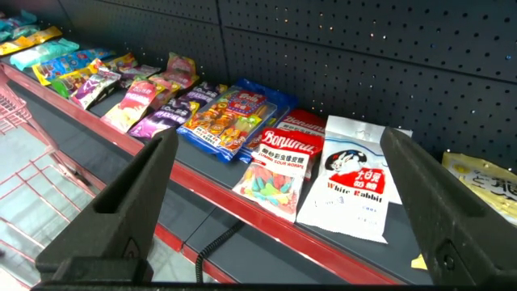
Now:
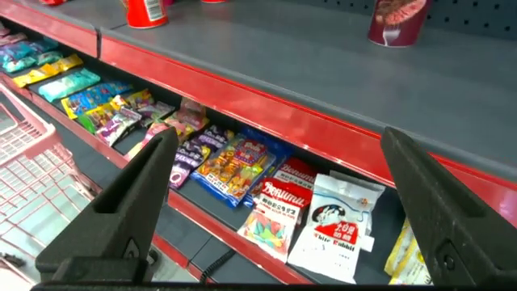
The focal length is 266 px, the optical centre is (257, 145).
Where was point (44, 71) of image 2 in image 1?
[19, 43]
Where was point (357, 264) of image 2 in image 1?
[387, 218]
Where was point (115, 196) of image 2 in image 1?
on the gripper
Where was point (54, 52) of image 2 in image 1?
[31, 25]
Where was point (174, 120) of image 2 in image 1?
[158, 78]
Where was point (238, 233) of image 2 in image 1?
[233, 190]
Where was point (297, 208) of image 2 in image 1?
[306, 156]
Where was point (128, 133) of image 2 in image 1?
[107, 96]
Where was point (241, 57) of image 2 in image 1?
out of view
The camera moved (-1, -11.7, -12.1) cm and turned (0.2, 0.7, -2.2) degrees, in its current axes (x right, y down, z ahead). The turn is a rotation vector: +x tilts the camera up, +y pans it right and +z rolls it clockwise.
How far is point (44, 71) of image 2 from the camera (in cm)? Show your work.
Match in image 1: (19, 43)
Lens distortion: small
Without the rotation = (19, 43) rotated by (-0.2, -0.7, 2.2) degrees = (18, 34)
Disparity in y = 34 - 71 = -37 px
Pixels from centre = 34 - 145 = -111 px
Depth = (focal length · move down - pixels from centre · move ahead) / disparity = (266 · (-11.7) - (-111) · (-12.1)) / (-37) = (-3112.2 - 1343.1) / (-37) = -4455.3 / (-37) = 120.4 cm
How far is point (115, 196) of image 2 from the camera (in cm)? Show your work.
Match in image 1: it moves with the camera, so can't triangulate
Depth ≈ 8.6 cm
